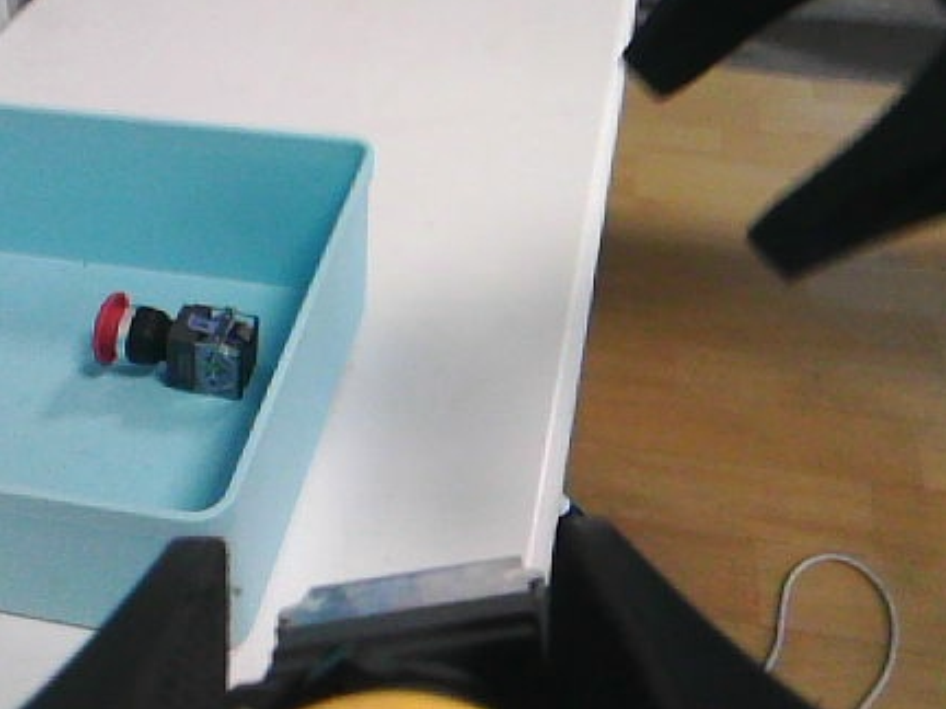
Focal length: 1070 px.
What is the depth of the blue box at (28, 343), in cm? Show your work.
True span ~ 24.1 cm
Endpoints: (2, 610), (52, 113)
Span in the image = sqrt((52 - 2)**2 + (610 - 113)**2) = 500 px
Depth = focal length * true span / span in the image = 1070 * 24.1 / 500 = 51.6 cm
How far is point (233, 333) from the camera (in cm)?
50.8
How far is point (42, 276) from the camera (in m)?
0.584
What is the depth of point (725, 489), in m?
1.283
